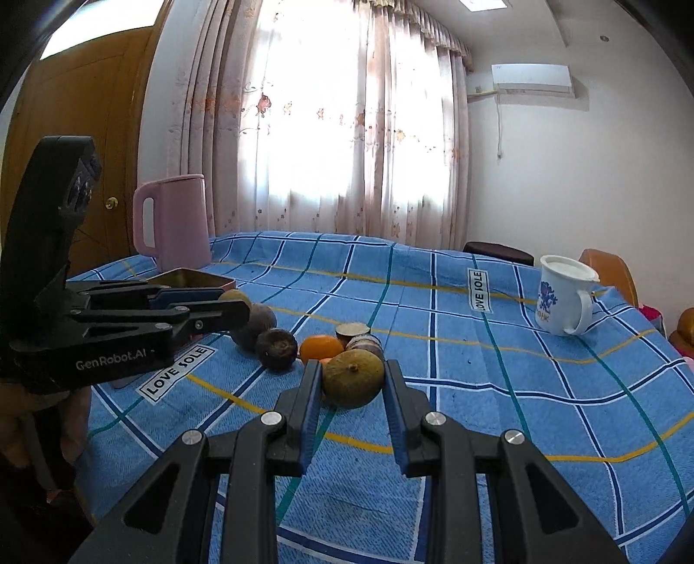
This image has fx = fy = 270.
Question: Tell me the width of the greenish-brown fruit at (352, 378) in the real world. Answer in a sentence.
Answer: I'd estimate 2.5 cm.

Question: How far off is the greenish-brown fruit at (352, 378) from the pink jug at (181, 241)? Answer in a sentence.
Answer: It comes to 55.2 cm.

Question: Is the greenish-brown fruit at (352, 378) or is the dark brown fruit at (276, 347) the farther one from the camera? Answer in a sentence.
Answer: The dark brown fruit is the more distant one.

